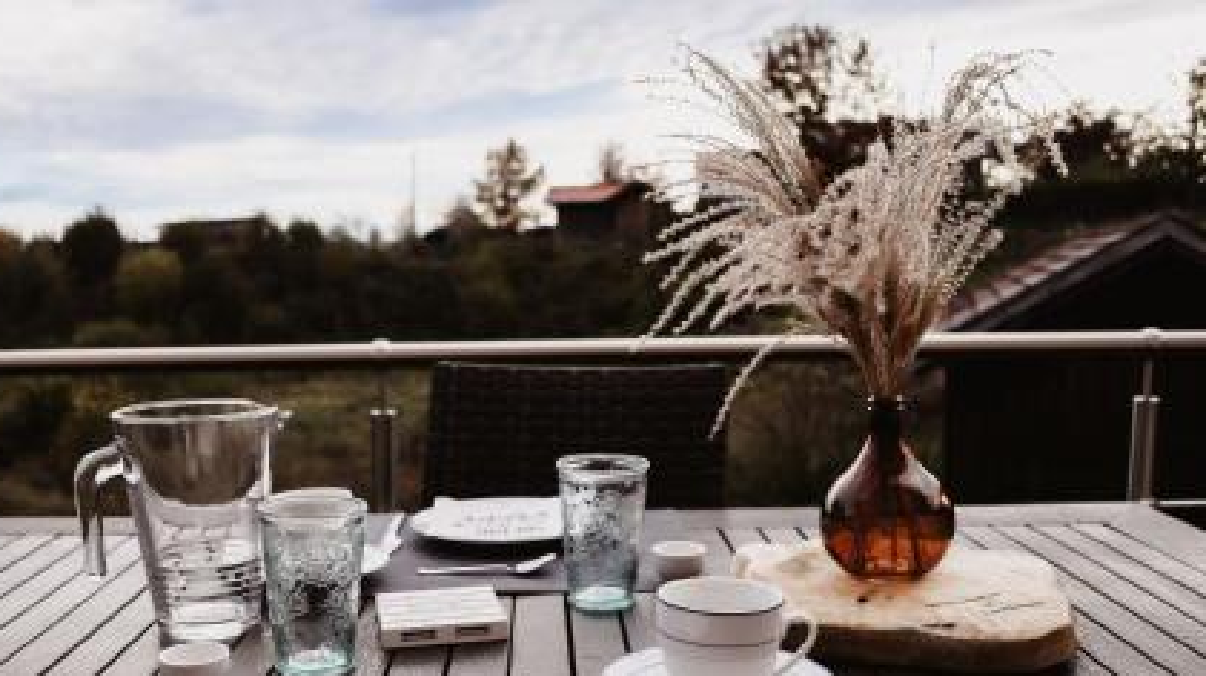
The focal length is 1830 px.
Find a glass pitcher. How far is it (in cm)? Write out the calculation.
Location: (187, 508)
Endpoints: (176, 402), (204, 637)
Apparent size = √((204 − 176)² + (637 − 402)²) = 237 px
Real size ≈ 17.7 cm
Depth = focal length × real size ÷ apparent size = 1830 × 17.7 ÷ 237 = 136.7 cm
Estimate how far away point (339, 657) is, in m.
1.307
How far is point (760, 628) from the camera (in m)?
1.159
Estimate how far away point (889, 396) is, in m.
1.462
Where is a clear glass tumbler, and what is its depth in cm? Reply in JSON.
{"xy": [313, 582], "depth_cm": 128.1}
